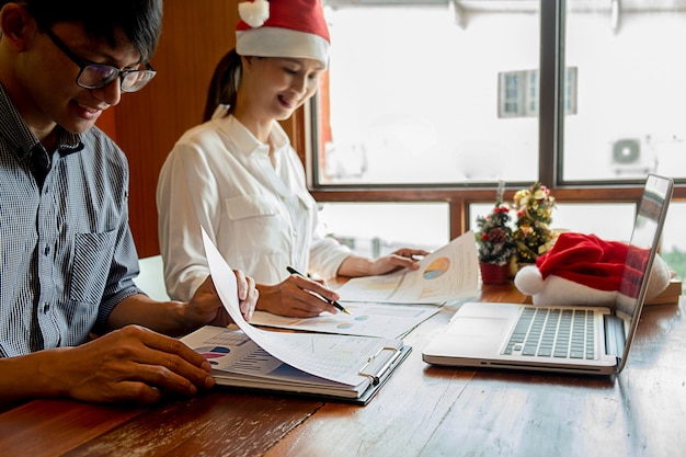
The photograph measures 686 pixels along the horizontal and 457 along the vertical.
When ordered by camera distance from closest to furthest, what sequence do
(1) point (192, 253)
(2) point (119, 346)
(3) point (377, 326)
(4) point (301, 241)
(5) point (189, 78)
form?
1. (2) point (119, 346)
2. (3) point (377, 326)
3. (1) point (192, 253)
4. (4) point (301, 241)
5. (5) point (189, 78)

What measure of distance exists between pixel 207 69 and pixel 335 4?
65cm

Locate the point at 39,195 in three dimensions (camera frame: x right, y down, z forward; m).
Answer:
(-0.56, -0.06, 1.23)

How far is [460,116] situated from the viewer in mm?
2855

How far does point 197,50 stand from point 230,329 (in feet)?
6.91

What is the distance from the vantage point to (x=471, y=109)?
283cm

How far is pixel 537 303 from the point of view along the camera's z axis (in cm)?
147

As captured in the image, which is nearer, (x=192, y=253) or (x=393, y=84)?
(x=192, y=253)

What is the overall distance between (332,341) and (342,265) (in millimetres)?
867

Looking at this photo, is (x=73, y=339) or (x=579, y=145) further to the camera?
(x=579, y=145)

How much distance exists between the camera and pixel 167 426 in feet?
2.66

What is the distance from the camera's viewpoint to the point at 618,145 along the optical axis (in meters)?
2.63

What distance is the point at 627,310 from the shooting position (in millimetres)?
1174

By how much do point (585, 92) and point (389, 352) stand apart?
1.98 meters

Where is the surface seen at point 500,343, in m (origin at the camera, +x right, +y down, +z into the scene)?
(0.26, 0.19, 1.11)

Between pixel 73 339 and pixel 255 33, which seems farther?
pixel 255 33

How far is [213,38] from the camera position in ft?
9.79

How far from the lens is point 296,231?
81.8 inches

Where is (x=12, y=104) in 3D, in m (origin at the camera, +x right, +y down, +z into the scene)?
(-0.58, -0.22, 1.16)

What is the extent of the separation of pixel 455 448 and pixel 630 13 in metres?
2.34

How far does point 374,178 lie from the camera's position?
3000 millimetres

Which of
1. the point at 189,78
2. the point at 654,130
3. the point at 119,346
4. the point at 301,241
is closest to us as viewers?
the point at 119,346

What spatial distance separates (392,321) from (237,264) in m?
0.70
